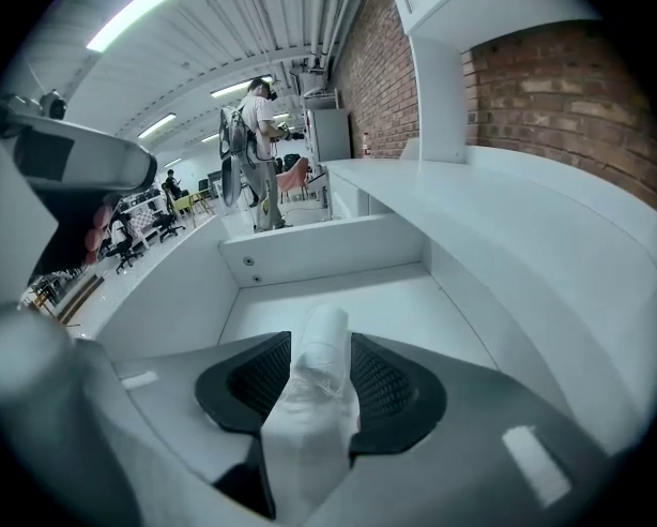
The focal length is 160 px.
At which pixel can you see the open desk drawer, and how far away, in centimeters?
[335,300], 19.5 centimeters

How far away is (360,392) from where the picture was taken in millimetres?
87

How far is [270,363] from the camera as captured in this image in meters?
0.076

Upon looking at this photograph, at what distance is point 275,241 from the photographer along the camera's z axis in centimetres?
18.8

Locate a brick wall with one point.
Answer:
(538, 86)

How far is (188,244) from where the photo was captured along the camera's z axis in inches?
5.24

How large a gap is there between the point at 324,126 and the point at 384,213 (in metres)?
2.549

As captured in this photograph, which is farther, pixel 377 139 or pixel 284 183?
pixel 284 183

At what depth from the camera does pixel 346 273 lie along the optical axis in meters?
0.228

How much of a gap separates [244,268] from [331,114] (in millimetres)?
2689

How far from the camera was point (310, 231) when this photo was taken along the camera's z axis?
187 millimetres

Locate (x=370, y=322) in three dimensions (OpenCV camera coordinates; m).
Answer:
(0.045, 0.064, 0.167)

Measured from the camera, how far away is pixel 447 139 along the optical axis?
0.447 metres

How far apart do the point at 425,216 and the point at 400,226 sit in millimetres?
126

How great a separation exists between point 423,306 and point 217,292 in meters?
0.246

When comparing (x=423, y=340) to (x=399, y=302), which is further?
(x=399, y=302)

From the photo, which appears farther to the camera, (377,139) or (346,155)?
(346,155)

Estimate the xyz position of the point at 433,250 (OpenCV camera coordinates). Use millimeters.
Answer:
(141, -17, 195)

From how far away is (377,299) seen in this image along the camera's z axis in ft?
0.623
